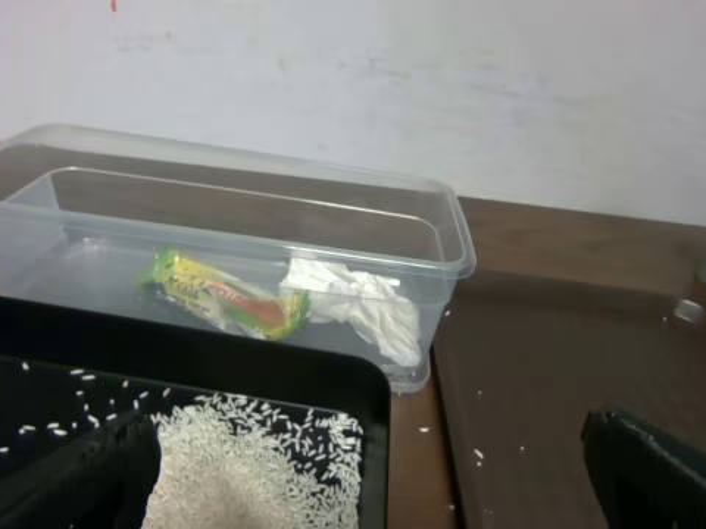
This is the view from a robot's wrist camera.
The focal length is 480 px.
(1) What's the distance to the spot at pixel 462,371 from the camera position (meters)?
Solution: 0.354m
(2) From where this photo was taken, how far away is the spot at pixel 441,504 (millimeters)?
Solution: 262mm
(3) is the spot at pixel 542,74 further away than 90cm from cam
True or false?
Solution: false
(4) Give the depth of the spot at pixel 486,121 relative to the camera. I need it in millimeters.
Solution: 583mm
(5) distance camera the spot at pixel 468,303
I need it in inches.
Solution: 16.8in
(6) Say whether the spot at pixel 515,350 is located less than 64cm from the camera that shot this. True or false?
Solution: true
